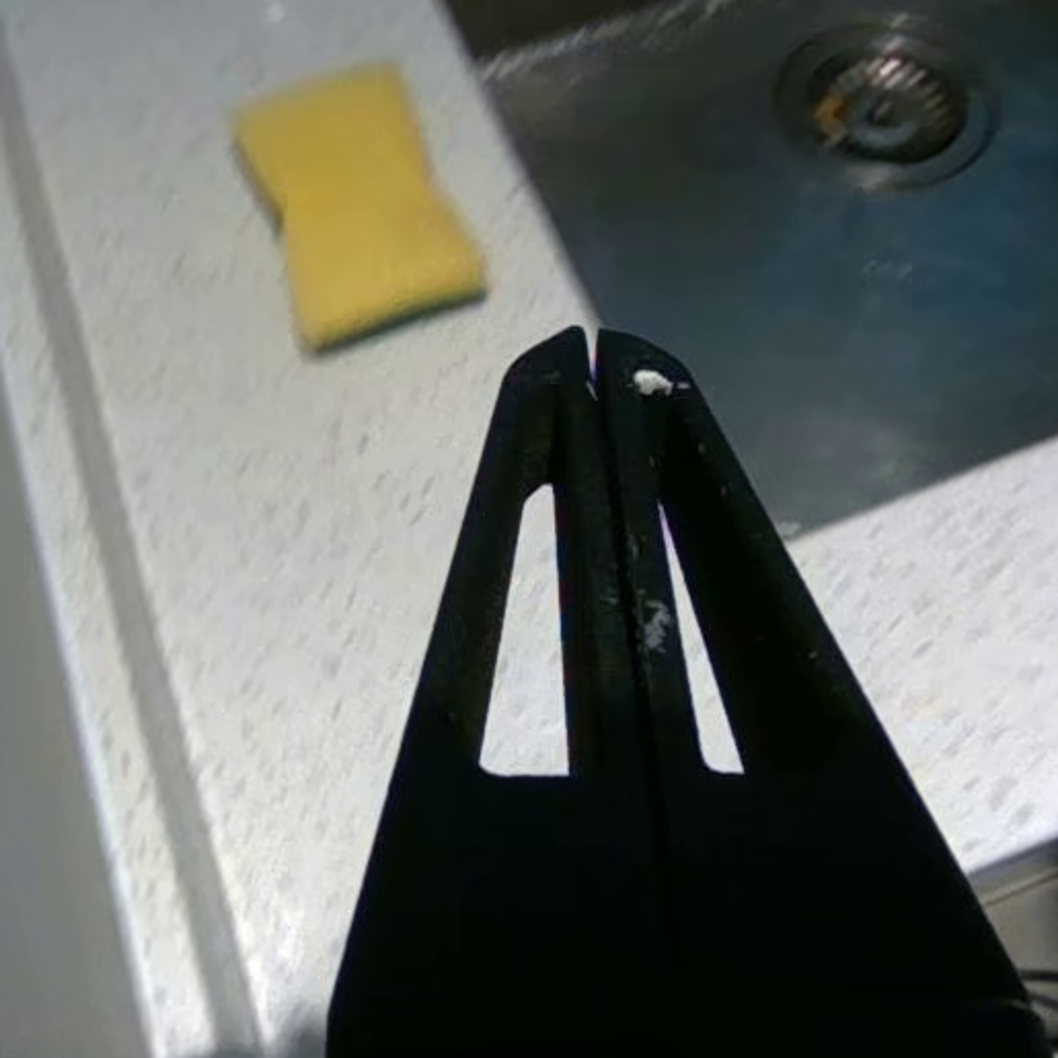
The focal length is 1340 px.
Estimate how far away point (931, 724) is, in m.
0.354
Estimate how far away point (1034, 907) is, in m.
1.112
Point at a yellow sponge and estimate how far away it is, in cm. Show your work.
Position in the image: (360, 200)
Opposite edges: (277, 229), (432, 175)
Apparent size = √((432 − 277)² + (229 − 175)²) = 164 px
Real size ≈ 5.4 cm
Depth = focal length × real size / apparent size = 1340 × 5.4 / 164 = 44.1 cm
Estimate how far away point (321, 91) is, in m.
0.470
